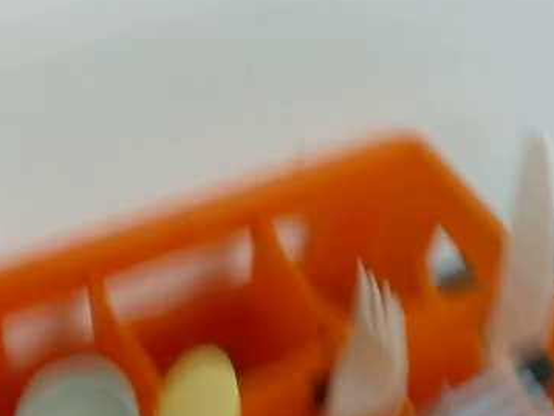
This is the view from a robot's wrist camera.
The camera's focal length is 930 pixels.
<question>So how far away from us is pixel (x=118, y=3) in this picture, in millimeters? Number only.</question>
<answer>275</answer>
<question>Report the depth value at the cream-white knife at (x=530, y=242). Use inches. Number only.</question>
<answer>12.3</answer>
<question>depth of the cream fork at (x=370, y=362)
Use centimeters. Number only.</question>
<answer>31.7</answer>
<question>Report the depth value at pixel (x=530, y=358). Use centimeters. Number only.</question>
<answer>33.9</answer>
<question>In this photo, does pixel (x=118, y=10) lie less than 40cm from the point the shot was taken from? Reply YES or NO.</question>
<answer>YES.</answer>
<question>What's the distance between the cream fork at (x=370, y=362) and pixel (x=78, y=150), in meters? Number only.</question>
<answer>0.120</answer>
